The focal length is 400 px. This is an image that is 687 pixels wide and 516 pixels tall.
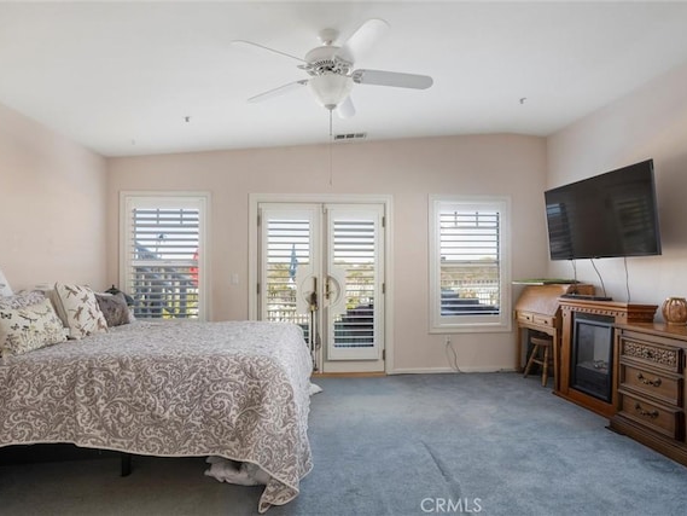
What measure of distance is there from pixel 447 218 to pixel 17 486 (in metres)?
4.24

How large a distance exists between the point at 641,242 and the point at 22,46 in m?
4.29

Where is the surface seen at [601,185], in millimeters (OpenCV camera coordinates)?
(2142, -600, 3288)

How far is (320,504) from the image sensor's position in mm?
2041

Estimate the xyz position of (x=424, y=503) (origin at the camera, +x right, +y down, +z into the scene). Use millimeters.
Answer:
(417, 1262, 2044)

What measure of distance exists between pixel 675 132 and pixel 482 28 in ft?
6.20

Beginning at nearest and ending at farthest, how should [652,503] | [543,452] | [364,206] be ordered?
[652,503], [543,452], [364,206]

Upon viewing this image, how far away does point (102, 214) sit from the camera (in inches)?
170

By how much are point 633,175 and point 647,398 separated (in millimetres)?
1612

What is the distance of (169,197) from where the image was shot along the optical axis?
175 inches

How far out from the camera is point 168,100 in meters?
3.15

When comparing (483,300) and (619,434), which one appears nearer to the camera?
(619,434)

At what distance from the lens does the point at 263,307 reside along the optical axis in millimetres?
4501

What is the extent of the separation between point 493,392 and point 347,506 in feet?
7.69

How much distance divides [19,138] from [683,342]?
497 centimetres

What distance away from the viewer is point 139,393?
6.86 ft

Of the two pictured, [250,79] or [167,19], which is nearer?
[167,19]

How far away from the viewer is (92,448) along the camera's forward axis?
2281mm

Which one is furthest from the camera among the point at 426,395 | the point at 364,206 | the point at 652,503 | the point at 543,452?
the point at 364,206

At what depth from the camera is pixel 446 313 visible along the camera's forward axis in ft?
15.1

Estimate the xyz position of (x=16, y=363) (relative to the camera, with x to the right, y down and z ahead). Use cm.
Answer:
(-174, 56, 212)

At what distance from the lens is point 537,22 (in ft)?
7.97

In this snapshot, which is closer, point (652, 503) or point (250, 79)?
point (652, 503)
